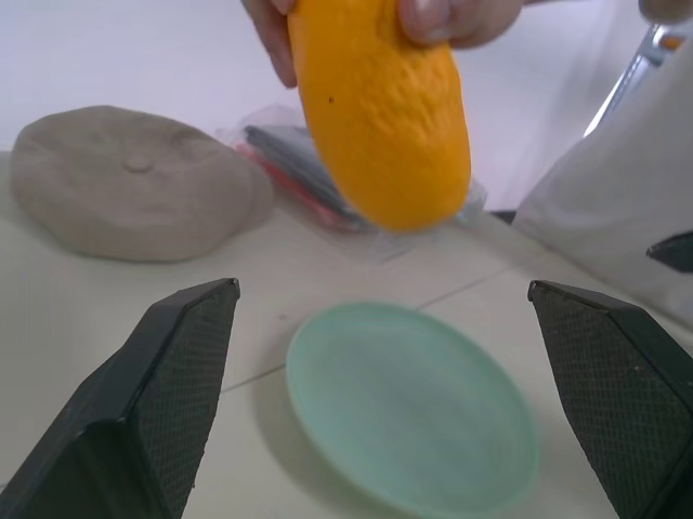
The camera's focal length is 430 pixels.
1. Which of the point at 63,175 and the point at 382,159 is at the front, depth-wise?
The point at 382,159
2. Which of the point at 193,369 and the point at 430,378 is at the front, depth-wise?
The point at 193,369
3. Compute the norm of the vector from the point at 63,175 to the point at 54,201.
Roughly 1.2 in
